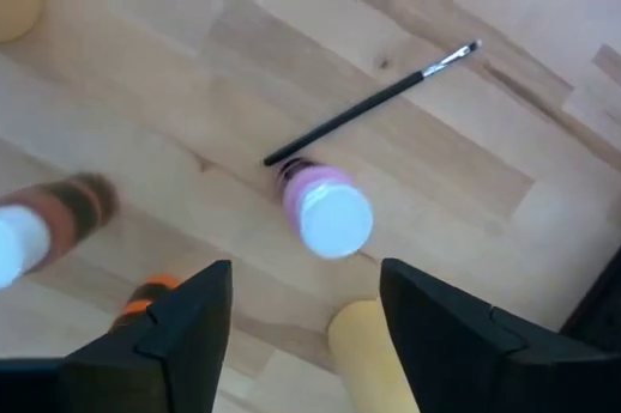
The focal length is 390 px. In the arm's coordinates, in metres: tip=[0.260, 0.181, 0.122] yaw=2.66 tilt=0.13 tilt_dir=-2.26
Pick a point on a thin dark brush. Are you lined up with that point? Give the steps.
Thin dark brush: pixel (369, 102)
Going straight down, the gripper lands at: (305, 243)
Gap right in the picture ≈ 0.046 m
Gap up in the picture ≈ 0.053 m
Picture right, in the arm's axes = (cos(yaw), sin(yaw)) = (cos(2.66), sin(2.66)) = (-0.886, 0.463)
Picture up, in the arm's axes = (-sin(yaw), cos(yaw)) = (-0.463, -0.886)
Move = gap right * picture right + gap up * picture up = 0.046 * (-0.886, 0.463) + 0.053 * (-0.463, -0.886) = (-0.065, -0.026) m
New position = tip + move = (0.260, 0.181) + (-0.065, -0.026) = (0.195, 0.155) m
Distance to move = sqrt((-0.065)^2 + (-0.026)^2) = 0.070 m
Lined up (within 0.02 m)? 0.070 >= 0.02, so no
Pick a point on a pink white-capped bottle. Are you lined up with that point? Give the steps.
Pink white-capped bottle: pixel (331, 218)
Going straight down, the gripper lands at: (305, 243)
Gap right in the picture ≈ 0.009 m
Gap up in the picture ≈ 0.009 m
Picture right, in the arm's axes = (cos(yaw), sin(yaw)) = (cos(2.66), sin(2.66)) = (-0.886, 0.463)
Picture up, in the arm's axes = (-sin(yaw), cos(yaw)) = (-0.463, -0.886)
Move = gap right * picture right + gap up * picture up = 0.009 * (-0.886, 0.463) + 0.009 * (-0.463, -0.886) = (-0.012, -0.004) m
New position = tip + move = (0.260, 0.181) + (-0.012, -0.004) = (0.248, 0.177) m
Distance to move = sqrt((-0.012)^2 + (-0.004)^2) = 0.013 m
Lined up (within 0.02 m)? 0.013 < 0.02, so yes
